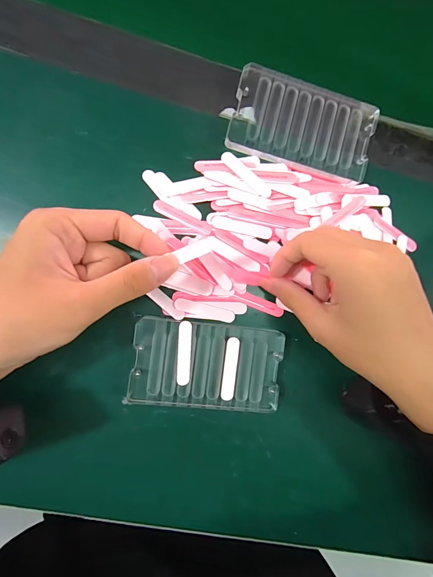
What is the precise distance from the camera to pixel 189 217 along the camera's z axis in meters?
0.251

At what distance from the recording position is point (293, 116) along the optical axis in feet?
0.833

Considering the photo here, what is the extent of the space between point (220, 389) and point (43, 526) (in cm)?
24.5

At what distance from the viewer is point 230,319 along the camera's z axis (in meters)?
0.257

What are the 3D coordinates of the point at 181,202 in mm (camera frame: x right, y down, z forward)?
(-29, -71, 252)

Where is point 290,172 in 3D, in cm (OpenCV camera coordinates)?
(6.3, -9.8, 25.8)

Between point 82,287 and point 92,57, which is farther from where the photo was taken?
point 92,57

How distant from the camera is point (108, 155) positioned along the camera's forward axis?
24.7cm

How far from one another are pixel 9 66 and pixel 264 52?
0.407 m

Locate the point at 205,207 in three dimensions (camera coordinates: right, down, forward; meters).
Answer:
(-0.009, -0.068, 0.254)

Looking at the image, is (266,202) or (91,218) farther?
(266,202)

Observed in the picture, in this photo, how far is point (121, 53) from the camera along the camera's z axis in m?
0.246

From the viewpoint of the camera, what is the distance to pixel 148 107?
0.817 ft

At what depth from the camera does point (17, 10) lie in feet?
0.779

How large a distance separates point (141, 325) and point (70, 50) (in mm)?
227

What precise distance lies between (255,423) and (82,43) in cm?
34.2

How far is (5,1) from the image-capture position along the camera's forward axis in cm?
23.5

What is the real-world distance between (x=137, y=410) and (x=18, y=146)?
0.232 meters

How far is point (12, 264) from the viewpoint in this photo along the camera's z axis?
0.168 m

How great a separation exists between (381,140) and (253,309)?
7.63 inches
